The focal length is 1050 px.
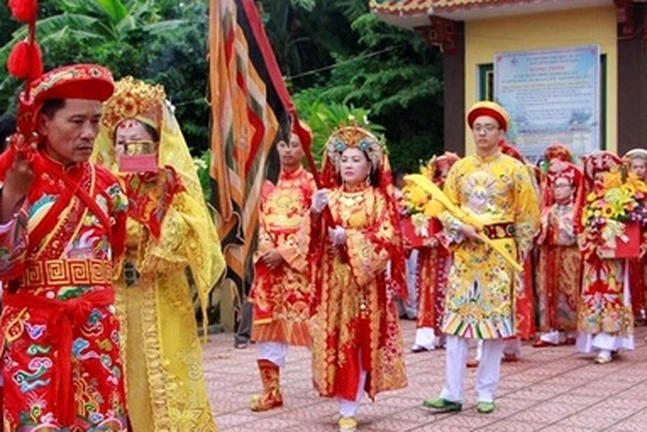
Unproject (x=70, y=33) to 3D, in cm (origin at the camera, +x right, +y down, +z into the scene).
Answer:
(-432, -312, 1800)

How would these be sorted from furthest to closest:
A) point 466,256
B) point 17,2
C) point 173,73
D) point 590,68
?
point 173,73
point 590,68
point 466,256
point 17,2

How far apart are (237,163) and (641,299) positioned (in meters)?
5.40

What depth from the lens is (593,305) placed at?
9.01m

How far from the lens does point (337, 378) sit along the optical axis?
623cm

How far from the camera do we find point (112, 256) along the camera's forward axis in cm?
359

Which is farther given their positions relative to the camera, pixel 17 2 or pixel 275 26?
pixel 275 26

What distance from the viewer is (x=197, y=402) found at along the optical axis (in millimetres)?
4270

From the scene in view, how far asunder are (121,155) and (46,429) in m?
1.43

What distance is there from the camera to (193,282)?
4489mm

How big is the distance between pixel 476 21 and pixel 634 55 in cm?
217

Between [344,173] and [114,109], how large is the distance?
216cm

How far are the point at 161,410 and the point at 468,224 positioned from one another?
3108 millimetres

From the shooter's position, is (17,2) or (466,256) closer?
(17,2)

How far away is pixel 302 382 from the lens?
8.05 meters

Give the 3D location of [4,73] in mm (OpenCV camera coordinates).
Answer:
(-6313, -2808, 20788)

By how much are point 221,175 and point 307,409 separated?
1.97m

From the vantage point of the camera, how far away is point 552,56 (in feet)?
45.4

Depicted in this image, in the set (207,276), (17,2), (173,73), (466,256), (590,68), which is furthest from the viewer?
(173,73)

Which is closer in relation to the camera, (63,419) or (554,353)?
(63,419)

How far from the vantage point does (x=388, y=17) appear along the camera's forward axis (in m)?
14.4

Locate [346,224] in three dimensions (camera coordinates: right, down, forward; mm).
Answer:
(135, 51, 6240)

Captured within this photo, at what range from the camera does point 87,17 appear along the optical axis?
775 inches
